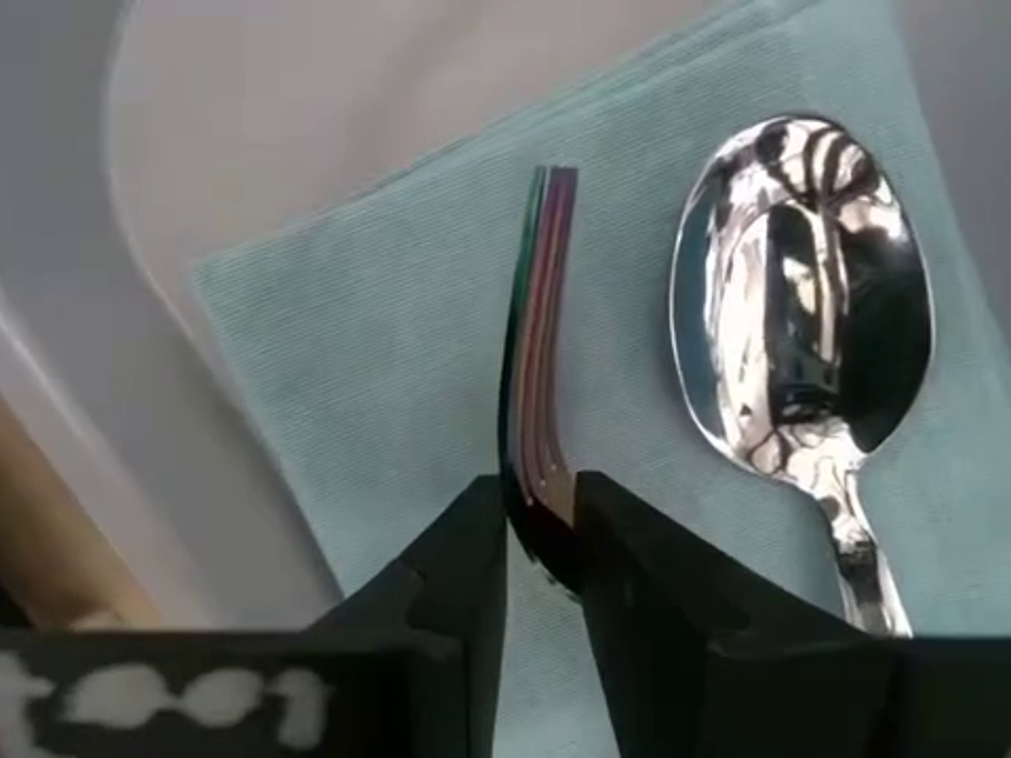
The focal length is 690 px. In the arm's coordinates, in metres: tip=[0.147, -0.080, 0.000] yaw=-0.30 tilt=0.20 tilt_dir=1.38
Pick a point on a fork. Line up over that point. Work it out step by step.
Fork: pixel (538, 483)
Going straight down, the gripper lands at: (548, 504)
Offset right in the image ≈ -0.001 m
Offset up in the image ≈ 0.005 m
Image right, in the arm's axes = (cos(yaw), sin(yaw)) = (cos(-0.30), sin(-0.30)) = (0.955, -0.296)
Image up, in the arm's axes = (-sin(yaw), cos(yaw)) = (0.296, 0.955)
Move = offset right × image right + offset up × image up = -0.001 × (0.955, -0.296) + 0.005 × (0.296, 0.955) = (0.001, 0.005) m
Target = tip + move = (0.147, -0.080) + (0.001, 0.005) = (0.148, -0.075) m
Distance to move = √(0.001² + 0.005²) = 0.005 m
Lined up already (within 0.02 m)? 0.005 < 0.02, so yes
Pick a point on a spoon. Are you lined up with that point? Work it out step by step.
Spoon: pixel (801, 297)
Going straight down, the gripper lands at: (548, 504)
Offset right in the image ≈ 0.038 m
Offset up in the image ≈ 0.033 m
Image right, in the arm's axes = (cos(yaw), sin(yaw)) = (cos(-0.30), sin(-0.30)) = (0.955, -0.296)
Image up, in the arm's axes = (-sin(yaw), cos(yaw)) = (0.296, 0.955)
Move = offset right × image right + offset up × image up = 0.038 × (0.955, -0.296) + 0.033 × (0.296, 0.955) = (0.046, 0.020) m
Target = tip + move = (0.147, -0.080) + (0.046, 0.020) = (0.193, -0.060) m
Distance to move = √(0.046² + 0.020²) = 0.050 m
Lined up (within 0.02 m)? 0.050 ≥ 0.02, so no
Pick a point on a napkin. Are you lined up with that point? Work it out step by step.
Napkin: pixel (420, 380)
Going straight down, the gripper lands at: (548, 504)
Offset right in the image ≈ -0.021 m
Offset up in the image ≈ 0.018 m
Image right, in the arm's axes = (cos(yaw), sin(yaw)) = (cos(-0.30), sin(-0.30)) = (0.955, -0.296)
Image up, in the arm's axes = (-sin(yaw), cos(yaw)) = (0.296, 0.955)
Move = offset right × image right + offset up × image up = -0.021 × (0.955, -0.296) + 0.018 × (0.296, 0.955) = (-0.015, 0.023) m
Target = tip + move = (0.147, -0.080) + (-0.015, 0.023) = (0.132, -0.057) m
Distance to move = √((-0.015)² + 0.023²) = 0.027 m
Lined up (within 0.02 m)? 0.027 ≥ 0.02, so no
